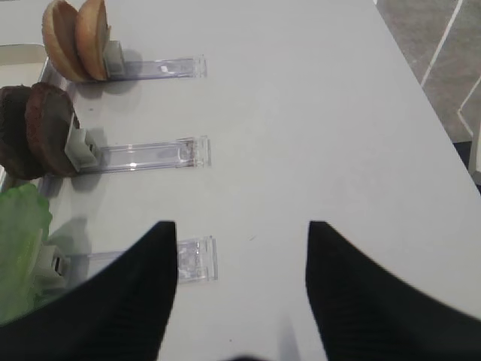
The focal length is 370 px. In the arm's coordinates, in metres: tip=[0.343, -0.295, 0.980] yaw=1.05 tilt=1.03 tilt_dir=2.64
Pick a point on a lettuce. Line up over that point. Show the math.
Lettuce: at (19, 241)
Spot straight below the gripper: below the picture
Offset right in the picture: about -0.160 m
Offset up in the picture: about 0.064 m
Picture right, in the arm's axes = (cos(yaw), sin(yaw)) = (cos(1.05), sin(1.05)) = (0.498, 0.867)
Picture up, in the arm's axes = (-sin(yaw), cos(yaw)) = (-0.867, 0.498)
Move = offset right * picture right + offset up * picture up = -0.160 * (0.498, 0.867) + 0.064 * (-0.867, 0.498) = (-0.135, -0.107) m
New position = tip + move = (0.343, -0.295) + (-0.135, -0.107) = (0.208, -0.402) m
Length of the move = sqrt((-0.135)^2 + (-0.107)^2) = 0.172 m
Lined up to begin with (within 0.02 m)? 0.172 >= 0.02, so no
